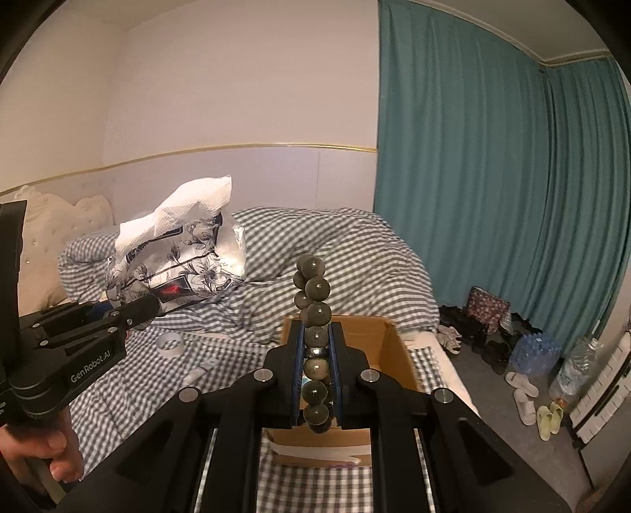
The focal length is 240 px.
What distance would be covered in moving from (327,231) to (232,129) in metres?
1.044

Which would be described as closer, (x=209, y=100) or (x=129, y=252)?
(x=129, y=252)

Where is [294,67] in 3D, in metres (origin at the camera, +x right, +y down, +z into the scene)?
(-0.119, -1.143, 1.066)

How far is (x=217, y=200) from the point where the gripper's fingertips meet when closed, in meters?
0.117

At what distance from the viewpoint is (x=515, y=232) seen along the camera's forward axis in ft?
4.596

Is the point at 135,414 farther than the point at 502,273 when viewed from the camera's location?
No

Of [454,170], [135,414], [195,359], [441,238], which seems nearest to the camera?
[135,414]

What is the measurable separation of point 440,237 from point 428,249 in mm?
122

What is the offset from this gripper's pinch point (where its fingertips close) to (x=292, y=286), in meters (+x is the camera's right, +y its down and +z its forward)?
(-0.056, 0.016, 0.465)

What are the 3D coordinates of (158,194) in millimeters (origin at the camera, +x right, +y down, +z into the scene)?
(-1061, -474, 1352)

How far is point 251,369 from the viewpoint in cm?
53.1

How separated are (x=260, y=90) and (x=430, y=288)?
1.352 m

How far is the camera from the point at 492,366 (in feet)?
3.815

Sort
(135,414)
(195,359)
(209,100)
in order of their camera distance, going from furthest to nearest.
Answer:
(209,100), (195,359), (135,414)

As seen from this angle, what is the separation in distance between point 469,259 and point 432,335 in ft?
4.031

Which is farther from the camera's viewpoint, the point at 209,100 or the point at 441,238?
the point at 441,238

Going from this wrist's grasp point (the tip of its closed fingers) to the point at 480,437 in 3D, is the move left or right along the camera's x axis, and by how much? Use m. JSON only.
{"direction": "right", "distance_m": 0.042}

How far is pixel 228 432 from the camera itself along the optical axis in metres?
0.047

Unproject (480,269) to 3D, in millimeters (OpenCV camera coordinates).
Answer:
(1279, 38, 1571)

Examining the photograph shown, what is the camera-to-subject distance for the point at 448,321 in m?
1.592

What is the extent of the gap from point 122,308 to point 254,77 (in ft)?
4.948

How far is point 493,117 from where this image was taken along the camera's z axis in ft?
3.608

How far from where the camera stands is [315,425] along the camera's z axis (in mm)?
98

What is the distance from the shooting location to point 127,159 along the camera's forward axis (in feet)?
4.151

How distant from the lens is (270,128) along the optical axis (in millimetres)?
1217

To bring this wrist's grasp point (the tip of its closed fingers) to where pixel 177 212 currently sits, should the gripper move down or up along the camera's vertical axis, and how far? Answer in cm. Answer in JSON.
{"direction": "up", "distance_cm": 7.5}

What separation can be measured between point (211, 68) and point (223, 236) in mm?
1608
